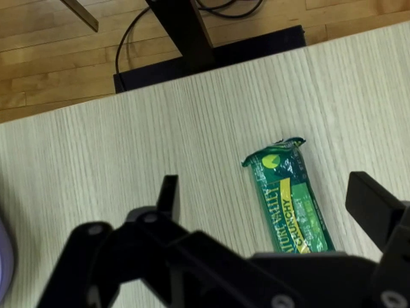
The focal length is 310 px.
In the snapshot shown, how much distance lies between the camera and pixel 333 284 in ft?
0.28

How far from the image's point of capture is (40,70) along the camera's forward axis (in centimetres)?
116.9

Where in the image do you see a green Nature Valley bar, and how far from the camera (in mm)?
(292, 209), 239 mm

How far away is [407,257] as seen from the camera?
8.6 cm

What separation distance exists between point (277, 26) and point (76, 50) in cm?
73.0

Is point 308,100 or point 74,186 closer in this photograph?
point 308,100

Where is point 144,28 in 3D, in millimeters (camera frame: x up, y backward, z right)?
(452, -1129, -219)

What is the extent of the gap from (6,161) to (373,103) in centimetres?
34.6

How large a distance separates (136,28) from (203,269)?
118.2cm

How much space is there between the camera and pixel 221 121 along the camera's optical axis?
28.2cm

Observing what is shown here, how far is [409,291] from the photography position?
0.07 m

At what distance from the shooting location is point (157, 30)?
1.12m

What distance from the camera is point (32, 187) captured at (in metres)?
0.30

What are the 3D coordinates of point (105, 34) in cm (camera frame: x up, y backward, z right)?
(44.0, -114.9, -36.3)

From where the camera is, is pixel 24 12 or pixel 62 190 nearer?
pixel 62 190

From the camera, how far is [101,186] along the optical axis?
29.4 centimetres

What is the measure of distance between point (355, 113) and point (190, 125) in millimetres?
142

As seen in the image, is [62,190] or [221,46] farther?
[221,46]
